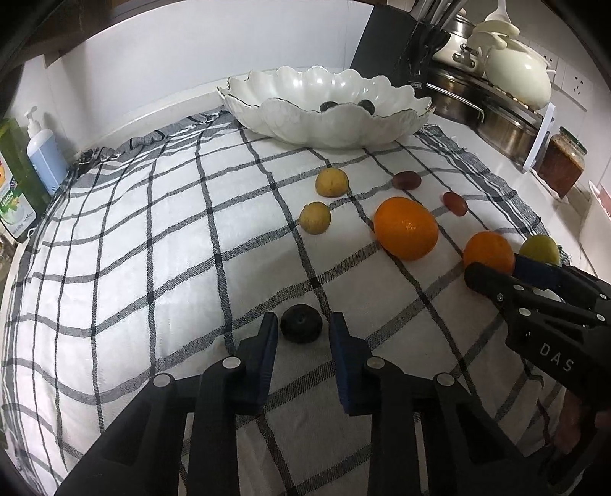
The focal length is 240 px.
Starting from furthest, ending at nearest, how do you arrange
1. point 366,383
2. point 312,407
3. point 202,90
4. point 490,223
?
point 202,90 → point 490,223 → point 312,407 → point 366,383

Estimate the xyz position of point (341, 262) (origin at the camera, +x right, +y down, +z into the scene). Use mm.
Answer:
(26, 2, 157)

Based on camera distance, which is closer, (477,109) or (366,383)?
(366,383)

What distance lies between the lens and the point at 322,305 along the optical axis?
0.139 metres

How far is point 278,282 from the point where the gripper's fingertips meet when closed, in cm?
3.1

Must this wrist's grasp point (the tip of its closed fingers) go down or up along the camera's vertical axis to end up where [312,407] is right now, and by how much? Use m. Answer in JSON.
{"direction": "down", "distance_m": 0.041}

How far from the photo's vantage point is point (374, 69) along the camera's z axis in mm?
315

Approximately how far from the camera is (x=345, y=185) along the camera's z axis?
0.189 m

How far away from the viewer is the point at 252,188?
205 millimetres

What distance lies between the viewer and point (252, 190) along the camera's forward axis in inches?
7.97

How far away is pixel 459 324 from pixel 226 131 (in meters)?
0.349

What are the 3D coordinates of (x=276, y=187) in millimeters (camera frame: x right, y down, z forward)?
(-24, -65, 205)

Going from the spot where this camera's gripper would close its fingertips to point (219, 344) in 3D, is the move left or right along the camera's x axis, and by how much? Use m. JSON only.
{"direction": "left", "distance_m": 0.048}

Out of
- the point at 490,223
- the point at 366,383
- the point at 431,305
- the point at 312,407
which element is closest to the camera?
the point at 366,383

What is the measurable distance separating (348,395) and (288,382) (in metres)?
0.055

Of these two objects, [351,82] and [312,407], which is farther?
[351,82]

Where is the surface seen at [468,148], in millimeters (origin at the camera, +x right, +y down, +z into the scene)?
(293, -197, 304)

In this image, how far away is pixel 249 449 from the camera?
8.9 centimetres

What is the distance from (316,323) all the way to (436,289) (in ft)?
0.294

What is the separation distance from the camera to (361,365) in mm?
79

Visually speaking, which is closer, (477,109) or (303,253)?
(303,253)

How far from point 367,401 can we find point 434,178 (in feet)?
0.811

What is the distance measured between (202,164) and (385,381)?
0.266 meters

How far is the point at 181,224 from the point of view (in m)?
0.179

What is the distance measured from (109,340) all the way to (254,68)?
1.561ft

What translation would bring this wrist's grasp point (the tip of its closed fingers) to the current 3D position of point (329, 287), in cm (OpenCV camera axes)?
(1.7, -1.7, 1.6)

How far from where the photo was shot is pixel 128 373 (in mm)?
106
